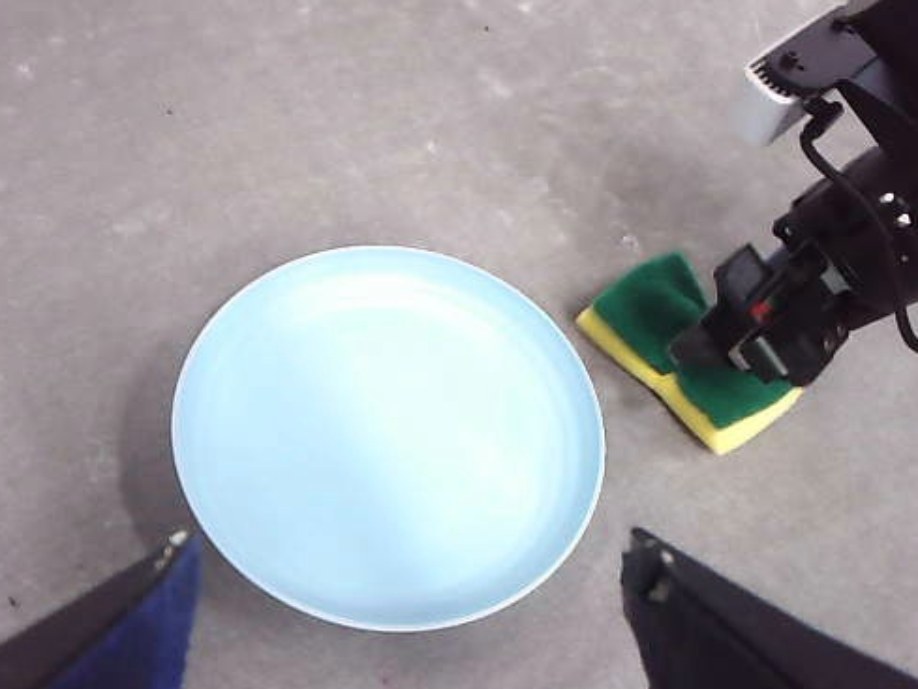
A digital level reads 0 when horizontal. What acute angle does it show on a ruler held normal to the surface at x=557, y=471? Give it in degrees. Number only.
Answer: 69
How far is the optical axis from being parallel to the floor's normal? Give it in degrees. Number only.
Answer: 36
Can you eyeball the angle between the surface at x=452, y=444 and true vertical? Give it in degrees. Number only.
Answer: 89
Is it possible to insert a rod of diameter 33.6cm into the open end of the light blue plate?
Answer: no
